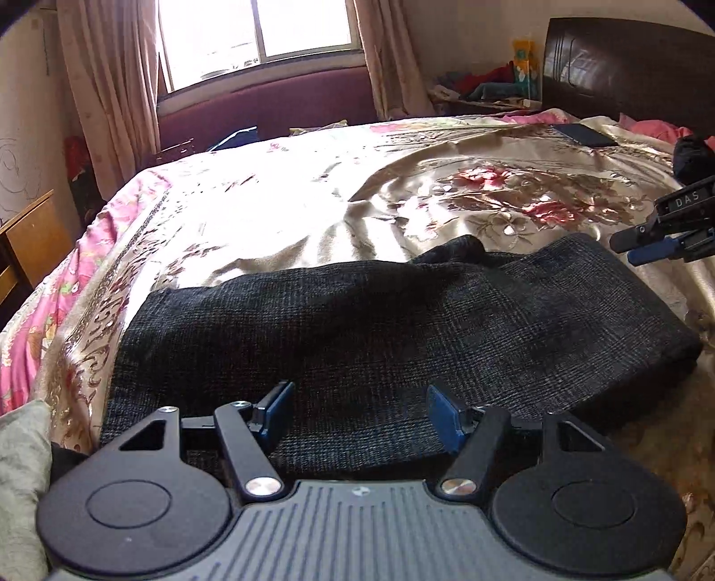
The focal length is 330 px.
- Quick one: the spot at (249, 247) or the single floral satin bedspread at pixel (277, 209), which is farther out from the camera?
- The single floral satin bedspread at pixel (277, 209) is the farther one.
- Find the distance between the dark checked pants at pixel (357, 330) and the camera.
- About 8.1 inches.
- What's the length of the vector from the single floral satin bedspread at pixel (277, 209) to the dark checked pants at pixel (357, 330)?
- 12.5 inches or so.
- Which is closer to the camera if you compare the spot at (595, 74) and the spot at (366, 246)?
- Should be the spot at (366, 246).
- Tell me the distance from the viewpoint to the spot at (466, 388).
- 7.0 inches, roughly.
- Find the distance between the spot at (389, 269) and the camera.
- The depth is 9.1 inches.
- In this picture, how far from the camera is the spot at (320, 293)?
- Roughly 8.3 inches.
